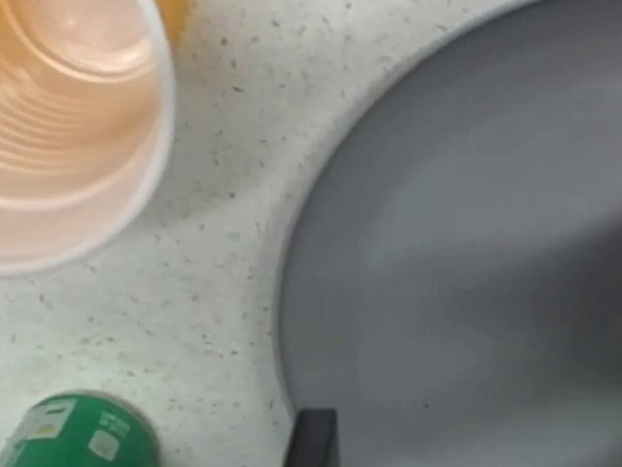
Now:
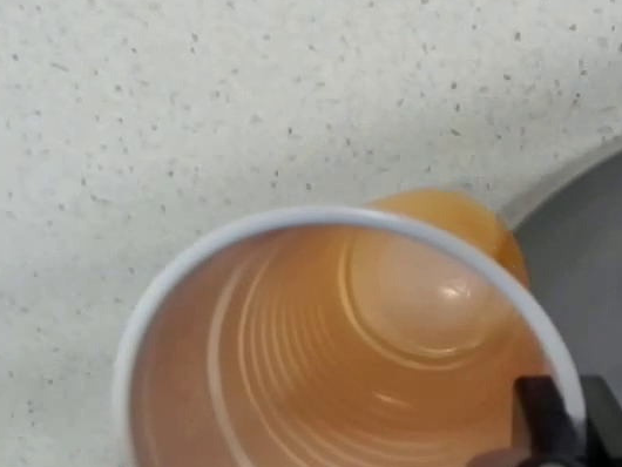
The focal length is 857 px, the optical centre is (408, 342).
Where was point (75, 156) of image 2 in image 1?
out of view
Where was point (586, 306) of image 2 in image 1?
[409, 239]
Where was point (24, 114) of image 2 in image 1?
out of view
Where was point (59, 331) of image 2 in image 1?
out of view
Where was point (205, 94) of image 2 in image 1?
out of view
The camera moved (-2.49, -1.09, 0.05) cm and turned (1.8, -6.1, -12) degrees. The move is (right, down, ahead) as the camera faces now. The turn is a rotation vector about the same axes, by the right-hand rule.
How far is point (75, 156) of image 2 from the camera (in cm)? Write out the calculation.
In image 1: out of view, so can't triangulate
Depth by eye ≈ 32.7 cm
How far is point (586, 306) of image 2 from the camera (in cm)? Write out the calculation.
In image 1: (409, 239)
Lens distortion: small
Without the rotation = (409, 239) rotated by (-1.8, 6.1, 12) degrees = (519, 277)
Shift in x = 519 - 586 = -67 px
Pixels from centre = 519 - 408 = 111 px
Depth = (focal length * move right - pixels from centre * move ahead) / shift = (857 * (-2.49) - 111 * 0.05) / (-67) = (-2133.93 - 5.55) / (-67) = -2139.48 / (-67) = 31.9 cm
